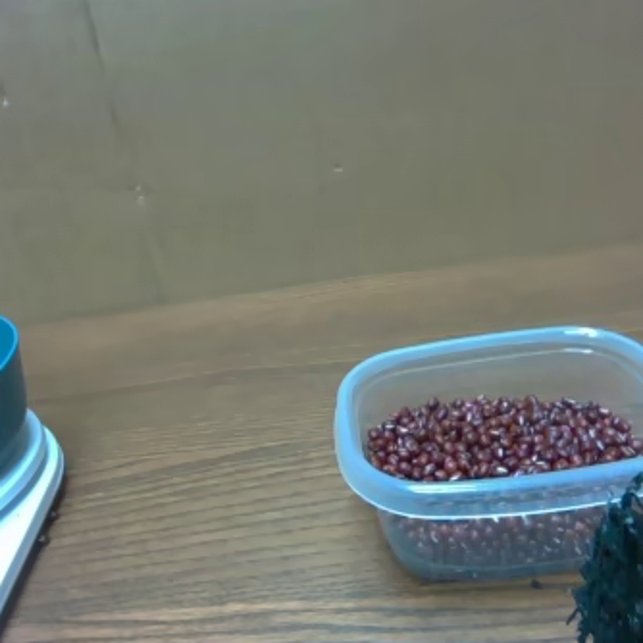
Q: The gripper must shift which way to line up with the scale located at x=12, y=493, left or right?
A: Left
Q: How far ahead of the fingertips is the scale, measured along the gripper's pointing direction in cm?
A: 20.3 centimeters
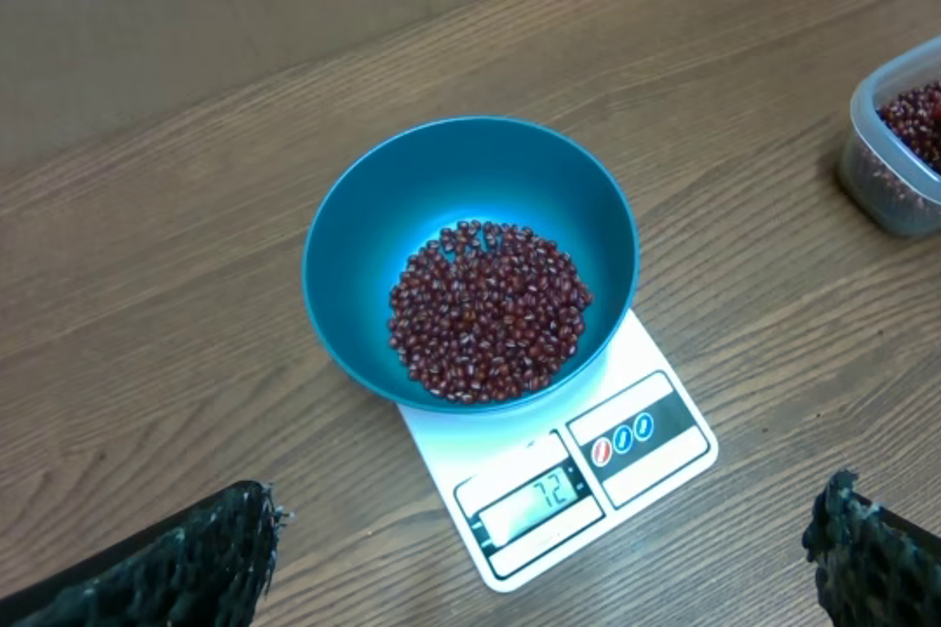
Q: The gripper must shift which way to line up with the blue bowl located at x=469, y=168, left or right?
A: Left
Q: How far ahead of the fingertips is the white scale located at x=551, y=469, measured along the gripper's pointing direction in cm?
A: 17.8 centimeters
